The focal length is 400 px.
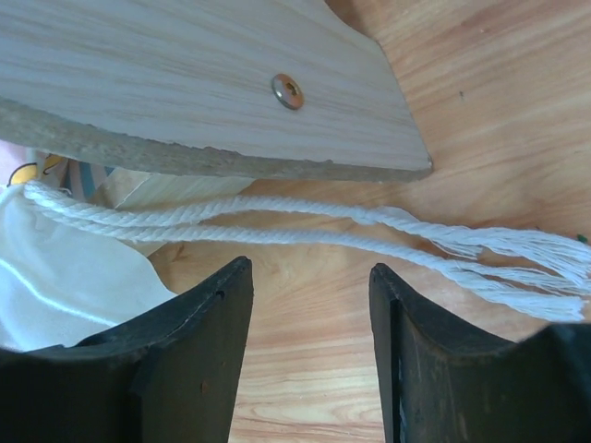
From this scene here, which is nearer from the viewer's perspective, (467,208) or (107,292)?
(107,292)

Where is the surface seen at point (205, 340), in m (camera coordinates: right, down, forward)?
(-0.020, 0.027, 0.093)

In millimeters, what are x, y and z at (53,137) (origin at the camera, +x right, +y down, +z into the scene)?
(-43, -15, 74)

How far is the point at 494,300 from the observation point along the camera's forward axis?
0.17m

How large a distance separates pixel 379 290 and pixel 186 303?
0.05 m

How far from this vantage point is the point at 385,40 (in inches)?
8.03

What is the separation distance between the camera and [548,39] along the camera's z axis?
15.5cm

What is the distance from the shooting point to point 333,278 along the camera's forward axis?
23.6 cm

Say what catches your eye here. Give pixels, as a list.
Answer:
- white cords [307,221]

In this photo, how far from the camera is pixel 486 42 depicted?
0.17 metres

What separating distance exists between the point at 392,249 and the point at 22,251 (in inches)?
6.26

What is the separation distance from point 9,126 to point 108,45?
1.02 inches

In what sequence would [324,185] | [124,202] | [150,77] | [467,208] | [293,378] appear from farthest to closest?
[293,378]
[324,185]
[467,208]
[124,202]
[150,77]

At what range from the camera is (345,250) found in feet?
0.75

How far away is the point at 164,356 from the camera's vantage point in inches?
2.78

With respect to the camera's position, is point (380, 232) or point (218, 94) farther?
point (380, 232)

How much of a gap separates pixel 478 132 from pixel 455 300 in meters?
0.08

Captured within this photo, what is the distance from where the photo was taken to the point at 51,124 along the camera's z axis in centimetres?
7.1
